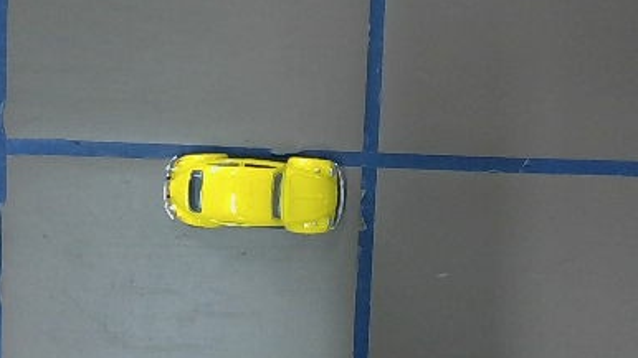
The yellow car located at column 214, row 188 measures 4.2 cm across.
